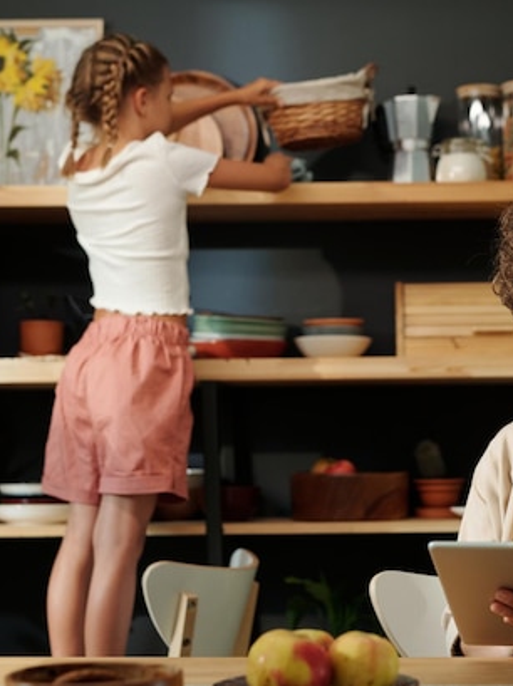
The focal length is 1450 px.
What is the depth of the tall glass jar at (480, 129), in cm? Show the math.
Opposite edges: (482, 82), (489, 179)
Real size ≈ 27.0 cm
Apparent size = sqrt((489 - 482)^2 + (179 - 82)^2) = 97 px
Distance = focal length * real size / apparent size = 1450 * 27.0 / 97 = 403.6 cm
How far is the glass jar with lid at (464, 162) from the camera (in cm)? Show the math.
Opposite edges: (435, 170), (487, 170)
Real size ≈ 14.0 cm
Apparent size = 487 - 435 = 52 px
Distance = focal length * real size / apparent size = 1450 * 14.0 / 52 = 390.4 cm
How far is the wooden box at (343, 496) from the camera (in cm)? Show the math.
Opposite edges: (291, 497), (408, 496)
Real size ≈ 30.5 cm
Apparent size = sqrt((408 - 291)^2 + (497 - 496)^2) = 117 px
Distance = focal length * real size / apparent size = 1450 * 30.5 / 117 = 378.0 cm
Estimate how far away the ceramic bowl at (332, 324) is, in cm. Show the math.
Opposite edges: (302, 326), (362, 326)
Real size ≈ 16.2 cm
Apparent size = 362 - 302 = 60 px
Distance = focal length * real size / apparent size = 1450 * 16.2 / 60 = 391.5 cm
